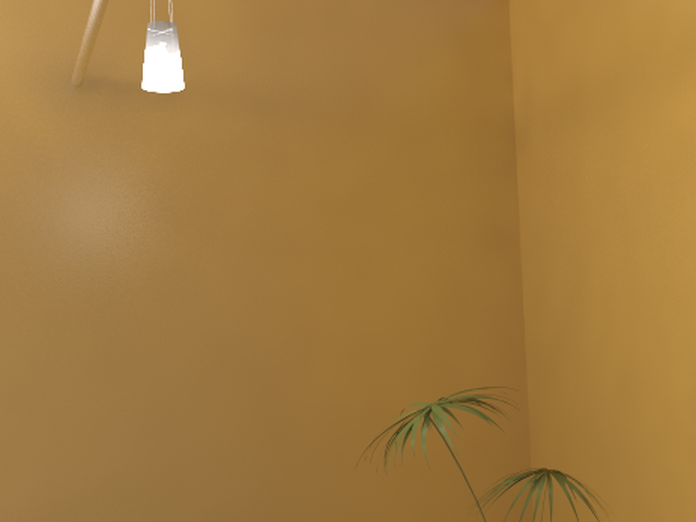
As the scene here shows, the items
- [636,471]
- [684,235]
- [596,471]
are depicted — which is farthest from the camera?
[596,471]

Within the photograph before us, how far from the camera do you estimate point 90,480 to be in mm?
7498

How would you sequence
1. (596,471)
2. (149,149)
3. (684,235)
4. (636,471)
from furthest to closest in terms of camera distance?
(149,149) → (596,471) → (636,471) → (684,235)

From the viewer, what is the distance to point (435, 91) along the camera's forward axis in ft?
27.2

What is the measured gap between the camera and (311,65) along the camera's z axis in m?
8.09

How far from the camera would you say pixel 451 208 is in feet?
27.0

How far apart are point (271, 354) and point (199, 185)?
1067 mm

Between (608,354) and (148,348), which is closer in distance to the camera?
(608,354)

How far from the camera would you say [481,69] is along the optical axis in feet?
27.5

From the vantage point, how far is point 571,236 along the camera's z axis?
7589mm

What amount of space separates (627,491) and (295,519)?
6.49ft

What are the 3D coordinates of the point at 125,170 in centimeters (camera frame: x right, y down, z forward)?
(-127, -52, 773)

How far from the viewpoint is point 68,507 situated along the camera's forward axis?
7.45 m

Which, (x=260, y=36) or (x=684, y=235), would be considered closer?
(x=684, y=235)

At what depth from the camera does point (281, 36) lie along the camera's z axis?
26.4 ft

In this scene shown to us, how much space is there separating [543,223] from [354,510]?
205 centimetres

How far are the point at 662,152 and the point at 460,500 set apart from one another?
263 centimetres

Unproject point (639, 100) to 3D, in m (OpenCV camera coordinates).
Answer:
(1.50, -0.83, 6.78)

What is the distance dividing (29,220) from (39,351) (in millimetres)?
731

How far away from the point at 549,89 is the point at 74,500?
142 inches

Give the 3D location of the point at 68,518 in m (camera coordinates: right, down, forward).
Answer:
(-1.53, 1.41, 7.44)

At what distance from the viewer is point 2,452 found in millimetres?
7391

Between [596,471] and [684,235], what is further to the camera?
[596,471]
